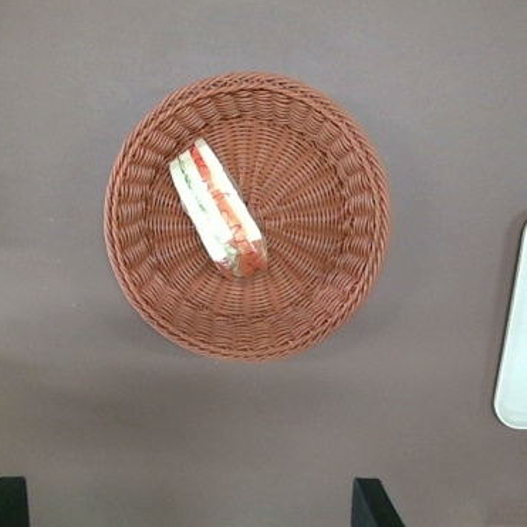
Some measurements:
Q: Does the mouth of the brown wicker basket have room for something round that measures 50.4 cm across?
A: No
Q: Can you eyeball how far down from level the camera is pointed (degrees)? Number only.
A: 82
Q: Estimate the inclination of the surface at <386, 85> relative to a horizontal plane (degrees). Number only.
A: 0
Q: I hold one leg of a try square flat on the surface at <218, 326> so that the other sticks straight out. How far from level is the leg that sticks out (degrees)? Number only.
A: 38
